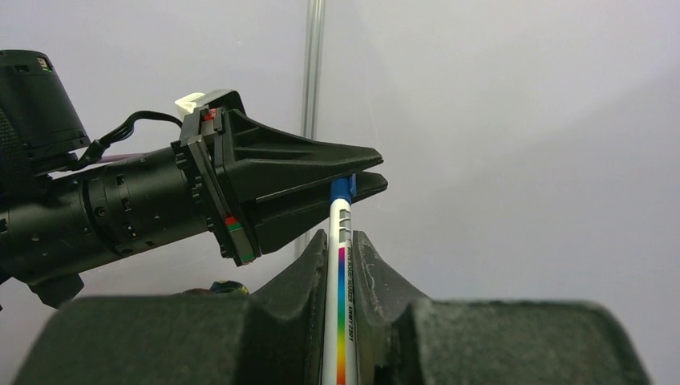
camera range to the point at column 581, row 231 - 601 mm.
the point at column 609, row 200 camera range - 572 mm.
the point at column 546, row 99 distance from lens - 606 mm.
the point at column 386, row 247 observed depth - 845 mm.
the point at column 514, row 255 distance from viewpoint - 673 mm.
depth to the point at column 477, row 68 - 667 mm.
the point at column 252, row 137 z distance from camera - 217 mm.
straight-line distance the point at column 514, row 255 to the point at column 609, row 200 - 185 mm.
